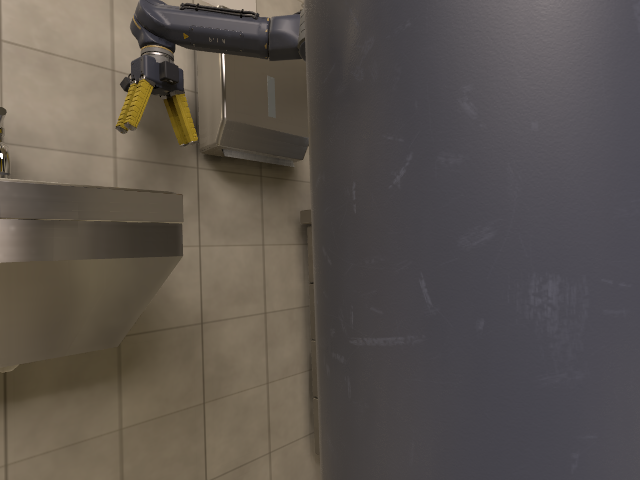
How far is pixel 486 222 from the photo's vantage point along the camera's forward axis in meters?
0.11

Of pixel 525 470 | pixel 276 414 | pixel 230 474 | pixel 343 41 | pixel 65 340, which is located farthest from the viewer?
pixel 276 414

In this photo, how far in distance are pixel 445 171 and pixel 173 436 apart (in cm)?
105.7

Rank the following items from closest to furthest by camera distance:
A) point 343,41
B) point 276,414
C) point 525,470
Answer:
1. point 525,470
2. point 343,41
3. point 276,414

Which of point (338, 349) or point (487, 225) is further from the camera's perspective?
point (338, 349)

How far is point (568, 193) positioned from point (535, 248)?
0.02 meters

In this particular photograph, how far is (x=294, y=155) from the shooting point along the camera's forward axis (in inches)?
45.10

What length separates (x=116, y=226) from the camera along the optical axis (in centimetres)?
56.2

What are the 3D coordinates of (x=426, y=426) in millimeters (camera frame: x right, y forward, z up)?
(31, 117, -54)

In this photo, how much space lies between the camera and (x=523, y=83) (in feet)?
0.35

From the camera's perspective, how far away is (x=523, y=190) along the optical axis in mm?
108

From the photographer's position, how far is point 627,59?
0.11 meters

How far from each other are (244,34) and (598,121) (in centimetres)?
83.1

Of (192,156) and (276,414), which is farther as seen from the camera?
(276,414)

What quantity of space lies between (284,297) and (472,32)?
45.08 inches

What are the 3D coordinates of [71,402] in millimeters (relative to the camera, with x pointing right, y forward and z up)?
(-508, 824, -332)

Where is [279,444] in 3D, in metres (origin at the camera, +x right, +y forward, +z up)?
(-0.119, 1.185, -0.601)

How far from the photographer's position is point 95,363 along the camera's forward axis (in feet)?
2.81

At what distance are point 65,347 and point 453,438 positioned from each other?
691 millimetres

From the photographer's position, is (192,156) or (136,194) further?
(192,156)

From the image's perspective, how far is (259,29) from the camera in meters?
0.81

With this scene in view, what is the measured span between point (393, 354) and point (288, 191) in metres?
1.15

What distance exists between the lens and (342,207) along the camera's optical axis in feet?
0.46
